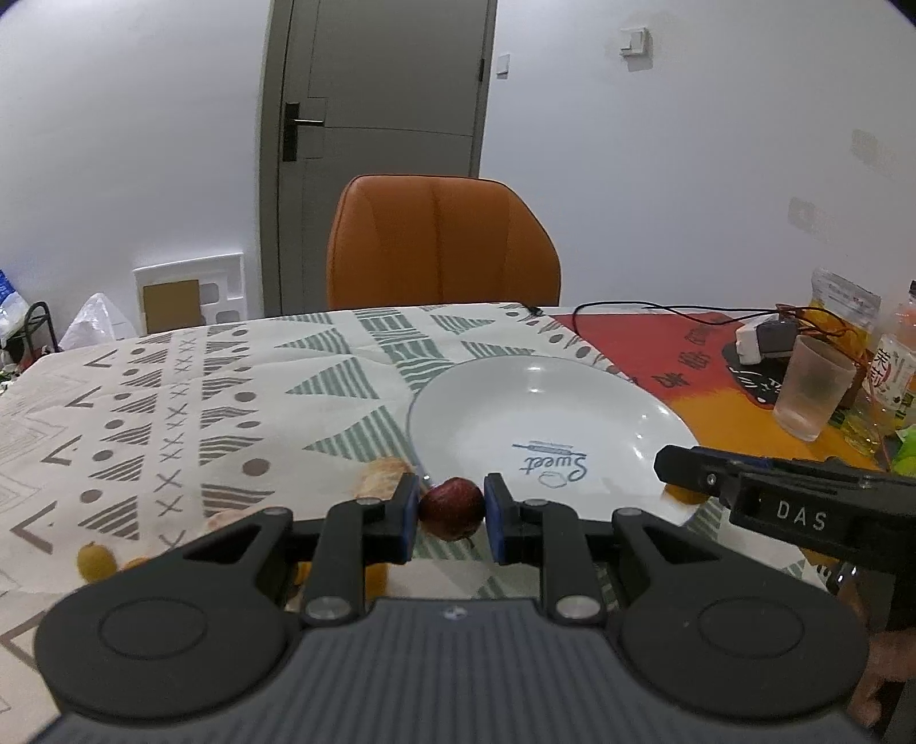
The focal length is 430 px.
To find the small dark red fruit seen at column 453, row 507 in the image after spotting the frosted cup, should I look right or left?
Options: left | right
left
If depth keying removed only the more distant of the frosted cup and the small dark red fruit seen at column 453, row 507, would the small dark red fruit seen at column 453, row 507 disappear from the picture?
Options: no | yes
no
With zero at the image's left edge, would a horizontal ruler reading at the frosted cup exceed one at the small dark red fruit seen at column 453, row 507?
Options: no | yes
yes
